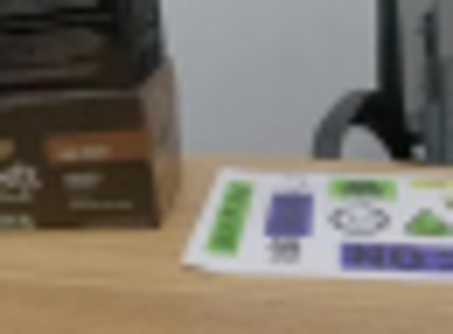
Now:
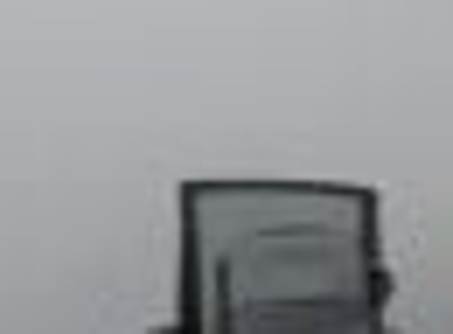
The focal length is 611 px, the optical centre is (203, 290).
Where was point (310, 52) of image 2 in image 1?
out of view
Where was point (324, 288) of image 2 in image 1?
out of view
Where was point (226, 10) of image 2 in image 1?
out of view
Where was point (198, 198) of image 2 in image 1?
out of view
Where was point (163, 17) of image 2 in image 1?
out of view
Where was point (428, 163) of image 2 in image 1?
out of view
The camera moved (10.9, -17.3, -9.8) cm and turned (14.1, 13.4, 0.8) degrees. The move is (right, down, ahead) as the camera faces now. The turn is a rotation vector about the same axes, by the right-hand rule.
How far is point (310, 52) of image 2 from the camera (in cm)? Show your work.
In image 1: out of view, so can't triangulate
Depth by eye ~ 151.0 cm
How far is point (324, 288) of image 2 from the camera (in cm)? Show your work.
In image 1: out of view, so can't triangulate
Depth by eye ~ 114.5 cm
